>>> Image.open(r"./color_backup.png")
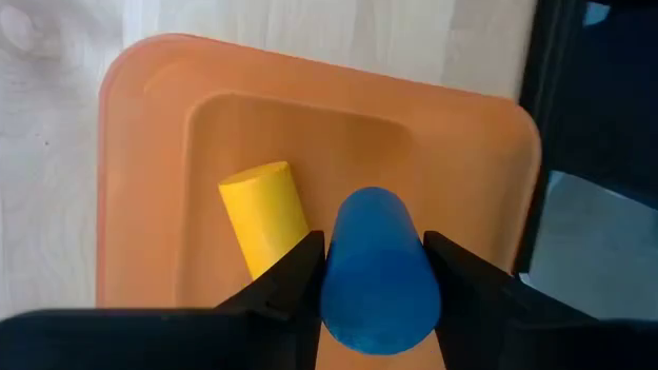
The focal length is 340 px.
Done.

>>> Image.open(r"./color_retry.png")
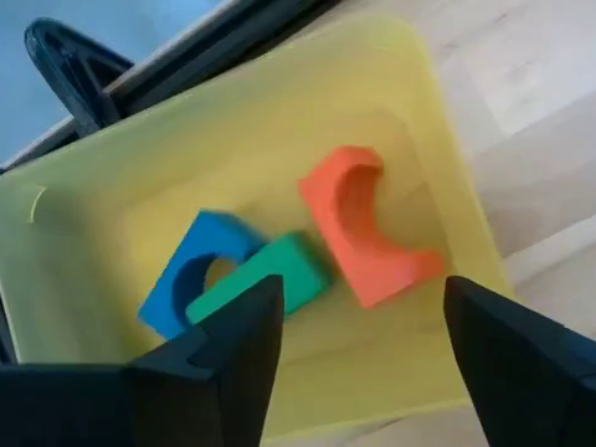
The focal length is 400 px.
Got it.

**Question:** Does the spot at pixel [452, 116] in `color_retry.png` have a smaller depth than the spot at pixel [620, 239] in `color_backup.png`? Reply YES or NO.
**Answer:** YES

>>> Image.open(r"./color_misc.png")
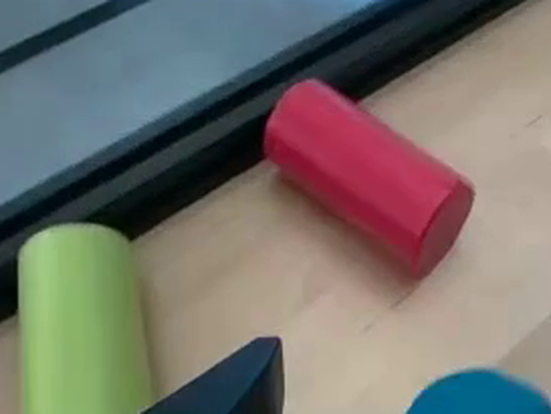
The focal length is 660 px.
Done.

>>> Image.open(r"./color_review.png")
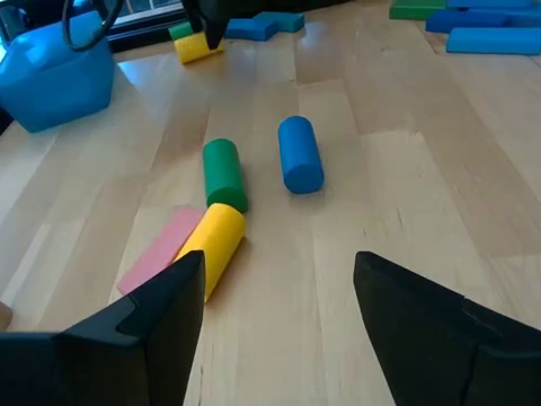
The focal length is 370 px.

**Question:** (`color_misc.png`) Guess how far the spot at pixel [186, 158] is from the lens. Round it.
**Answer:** ~20 centimeters

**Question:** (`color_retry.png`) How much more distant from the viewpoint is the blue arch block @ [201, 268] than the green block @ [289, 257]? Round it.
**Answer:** ~3 centimeters

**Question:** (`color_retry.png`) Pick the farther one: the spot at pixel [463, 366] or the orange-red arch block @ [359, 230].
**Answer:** the orange-red arch block @ [359, 230]

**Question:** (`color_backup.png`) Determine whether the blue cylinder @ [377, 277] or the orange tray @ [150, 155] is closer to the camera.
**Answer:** the blue cylinder

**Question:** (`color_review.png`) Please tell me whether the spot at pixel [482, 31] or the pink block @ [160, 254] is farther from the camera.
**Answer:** the spot at pixel [482, 31]

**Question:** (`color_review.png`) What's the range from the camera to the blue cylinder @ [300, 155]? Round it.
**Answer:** ~27 centimeters

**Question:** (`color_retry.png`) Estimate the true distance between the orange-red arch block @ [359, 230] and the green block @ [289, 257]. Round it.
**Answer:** ~3 centimeters

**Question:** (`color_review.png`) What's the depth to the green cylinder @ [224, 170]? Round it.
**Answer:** ~27 centimeters

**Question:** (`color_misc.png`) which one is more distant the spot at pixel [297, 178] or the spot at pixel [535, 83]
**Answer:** the spot at pixel [535, 83]

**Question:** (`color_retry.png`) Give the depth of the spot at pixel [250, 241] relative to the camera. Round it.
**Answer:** ~19 centimeters

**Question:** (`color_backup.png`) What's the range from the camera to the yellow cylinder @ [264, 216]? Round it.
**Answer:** ~14 centimeters

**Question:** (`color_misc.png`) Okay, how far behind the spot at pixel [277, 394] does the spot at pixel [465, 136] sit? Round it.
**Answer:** ~12 centimeters

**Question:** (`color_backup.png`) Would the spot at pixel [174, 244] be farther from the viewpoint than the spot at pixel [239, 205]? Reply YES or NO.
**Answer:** YES

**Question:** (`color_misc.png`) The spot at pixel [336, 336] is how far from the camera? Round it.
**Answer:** ~18 centimeters

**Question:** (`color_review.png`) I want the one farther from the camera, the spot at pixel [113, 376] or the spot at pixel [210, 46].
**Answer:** the spot at pixel [210, 46]

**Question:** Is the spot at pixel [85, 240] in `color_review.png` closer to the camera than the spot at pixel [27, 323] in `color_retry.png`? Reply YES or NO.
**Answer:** NO

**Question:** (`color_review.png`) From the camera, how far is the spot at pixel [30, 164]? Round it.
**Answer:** ~38 centimeters

